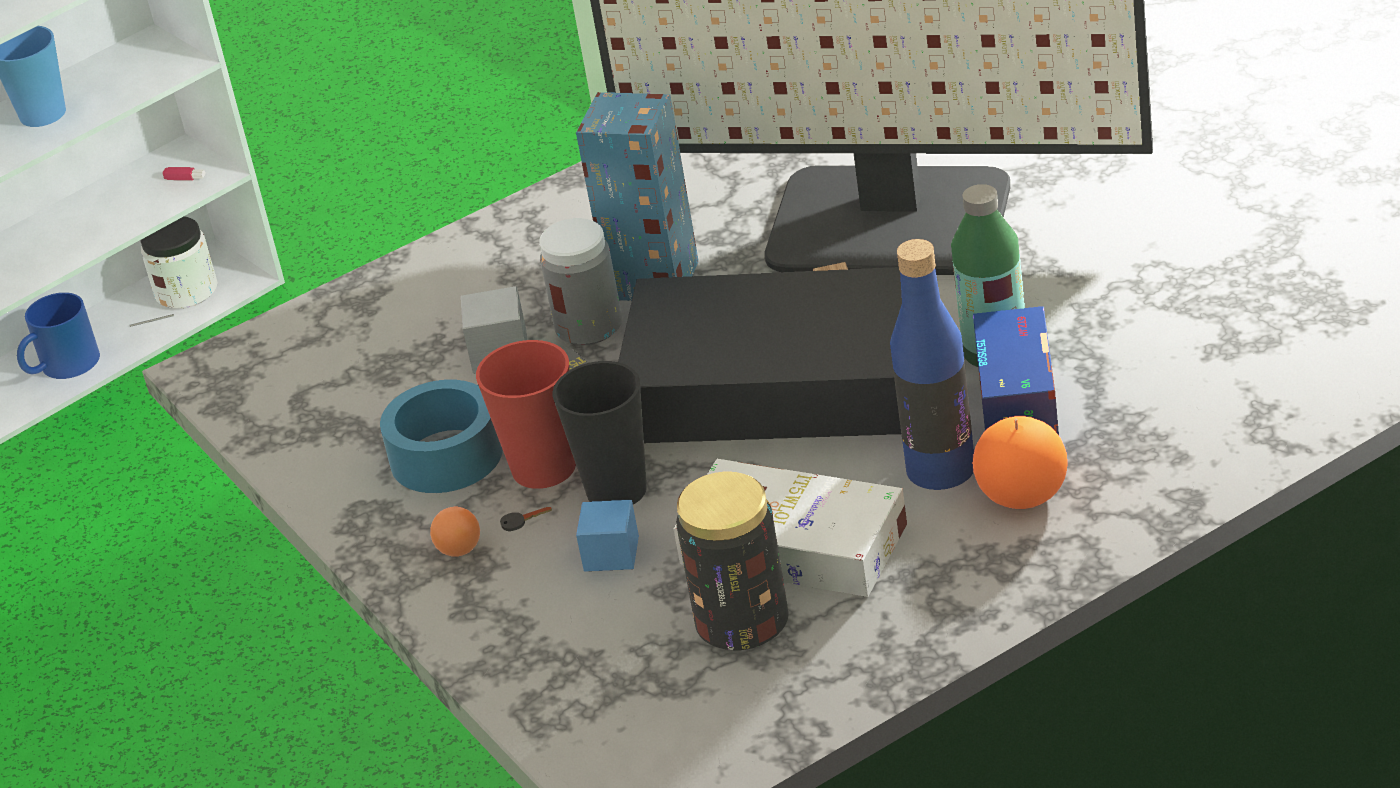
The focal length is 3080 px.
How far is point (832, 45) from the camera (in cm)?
284.5
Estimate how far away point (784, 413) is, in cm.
270.4
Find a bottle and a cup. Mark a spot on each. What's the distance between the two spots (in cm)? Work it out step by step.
Bottle: pixel (984, 263), depth ~ 268.9 cm
Cup: pixel (604, 429), depth ~ 261.0 cm
Offset across the image ~ 35.9 cm
Depth offset = 268.9 - 261.0 = 7.9 cm
Distance = sqrt(offset across the image**2 + depth offset**2) = sqrt(35.9**2 + 7.9**2) = 36.8 cm
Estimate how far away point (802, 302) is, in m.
2.770
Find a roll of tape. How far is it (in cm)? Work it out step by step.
Position in the image: (445, 455)
Edges: (388, 456), (490, 417)
Apparent span = sqrt((490 - 388)**2 + (456 - 417)**2) = 109 px
Physical span ~ 9.6 cm
Depth = focal length * physical span / apparent span = 3080 * 9.6 / 109 = 271.3 cm
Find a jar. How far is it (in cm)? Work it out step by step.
Position in the image: (731, 561)
Edges: (716, 473), (747, 648)
Apparent span = sqrt((747 - 716)**2 + (648 - 473)**2) = 178 px
Physical span ~ 14.7 cm
Depth = focal length * physical span / apparent span = 3080 * 14.7 / 178 = 254.4 cm
